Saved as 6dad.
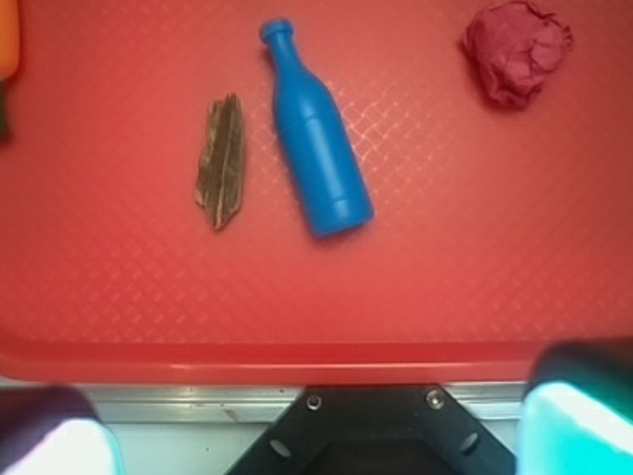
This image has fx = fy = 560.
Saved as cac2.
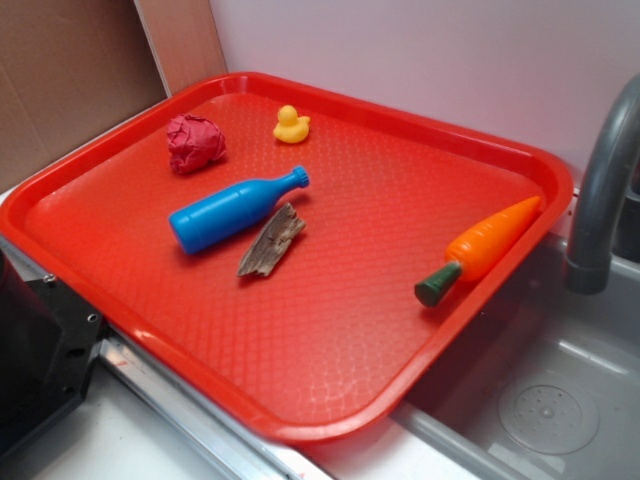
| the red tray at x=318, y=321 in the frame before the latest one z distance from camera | 30 centimeters |
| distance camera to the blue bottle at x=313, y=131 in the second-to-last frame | 28 centimeters |
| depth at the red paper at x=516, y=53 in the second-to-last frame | 29 centimeters |
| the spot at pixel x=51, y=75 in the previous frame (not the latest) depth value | 31 centimeters |
